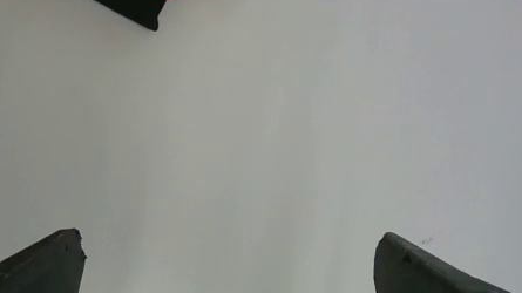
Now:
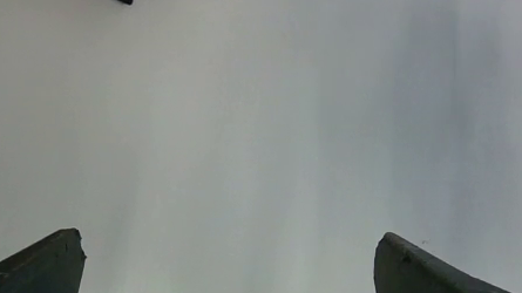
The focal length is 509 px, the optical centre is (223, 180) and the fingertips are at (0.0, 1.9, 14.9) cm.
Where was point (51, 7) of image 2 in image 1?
[77, 32]
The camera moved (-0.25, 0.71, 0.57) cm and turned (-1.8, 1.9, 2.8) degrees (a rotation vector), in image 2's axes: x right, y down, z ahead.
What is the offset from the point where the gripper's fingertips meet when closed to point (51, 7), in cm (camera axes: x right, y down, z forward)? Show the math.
In image 1: (77, 32)
Lens distortion: small
Without the rotation = (77, 32) rotated by (1.8, -1.9, -2.8) degrees = (49, 21)
Shift in y = 21 - 7 = 14 px
Pixels from centre = 21 - 180 = -159 px
Depth = (focal length * move down - pixels from centre * move ahead) / shift = (509 * 0.71 - (-159) * 0.57) / 14 = (361.39 - (-90.63)) / 14 = 452.02 / 14 = 32.3 cm
Right of the camera = (x - centre x) * depth / focal length = (51 - 223) * 32.3 / 509 = -10.9 cm
Down from the camera = (y - centre y) * depth / focal length = (7 - 180) * 32.3 / 509 = -11.0 cm
From the fingertips = (right, down, depth) - fingertips = (-10.9, -11.0, 32.3) - (0.0, 1.9, 14.9) = (-10.9, -12.9, 17.4) cm
Would the fingertips close on that exact spot? no
